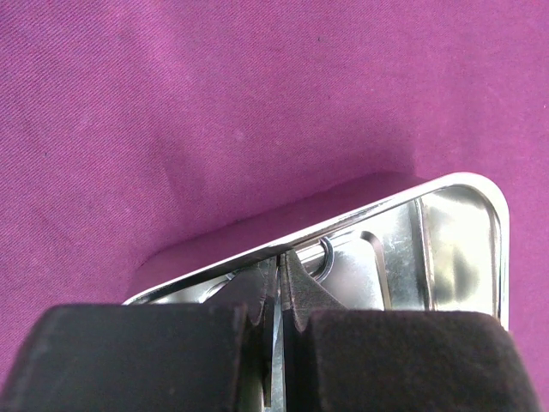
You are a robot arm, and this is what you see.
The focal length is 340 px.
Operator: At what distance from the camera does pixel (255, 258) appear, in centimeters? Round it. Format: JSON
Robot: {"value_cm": 12}
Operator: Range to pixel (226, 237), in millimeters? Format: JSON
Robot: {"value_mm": 132}
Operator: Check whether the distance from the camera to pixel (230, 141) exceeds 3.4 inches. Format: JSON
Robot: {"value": true}
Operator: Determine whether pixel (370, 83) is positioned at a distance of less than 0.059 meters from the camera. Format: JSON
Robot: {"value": false}
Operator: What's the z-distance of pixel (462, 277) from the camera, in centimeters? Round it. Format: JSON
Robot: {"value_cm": 17}
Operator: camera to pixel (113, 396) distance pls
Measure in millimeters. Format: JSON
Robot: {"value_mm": 29}
